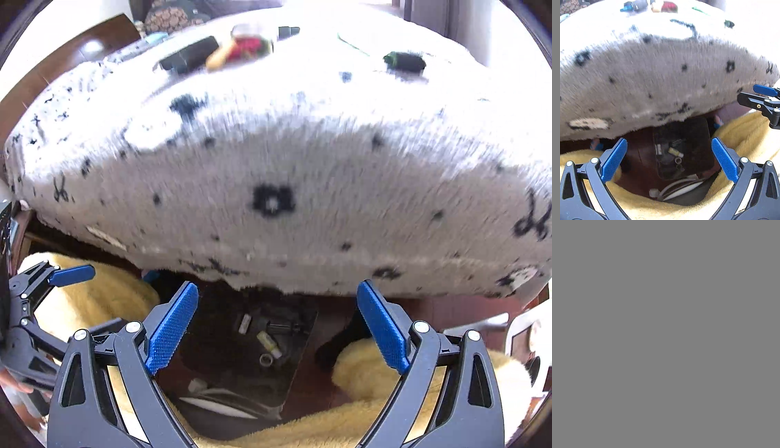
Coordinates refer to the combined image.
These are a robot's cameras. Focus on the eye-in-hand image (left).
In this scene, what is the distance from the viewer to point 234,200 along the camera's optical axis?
0.468 ft

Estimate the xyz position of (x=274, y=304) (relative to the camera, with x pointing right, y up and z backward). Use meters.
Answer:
(-0.002, -0.198, -0.518)

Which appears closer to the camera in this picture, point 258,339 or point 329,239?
point 329,239

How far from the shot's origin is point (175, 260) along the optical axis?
0.261 metres

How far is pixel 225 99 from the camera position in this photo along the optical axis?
0.141 m

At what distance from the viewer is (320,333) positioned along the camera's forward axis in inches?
18.24

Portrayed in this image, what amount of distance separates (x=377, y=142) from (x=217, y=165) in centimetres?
10.4

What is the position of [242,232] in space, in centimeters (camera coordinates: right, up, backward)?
(-2.5, -0.4, -16.1)

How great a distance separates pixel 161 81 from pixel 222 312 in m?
0.537

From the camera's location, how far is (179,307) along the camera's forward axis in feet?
0.293

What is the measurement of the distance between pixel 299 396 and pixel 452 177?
52.2 centimetres

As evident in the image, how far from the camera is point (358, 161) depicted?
11.2 centimetres

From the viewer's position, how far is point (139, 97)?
0.692ft

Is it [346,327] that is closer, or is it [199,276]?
[199,276]

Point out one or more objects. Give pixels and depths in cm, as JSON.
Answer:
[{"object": "tube", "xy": [269, 343], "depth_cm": 46.1}]

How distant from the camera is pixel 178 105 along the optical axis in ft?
0.505

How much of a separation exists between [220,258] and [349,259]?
0.413ft

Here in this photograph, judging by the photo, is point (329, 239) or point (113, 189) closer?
point (329, 239)
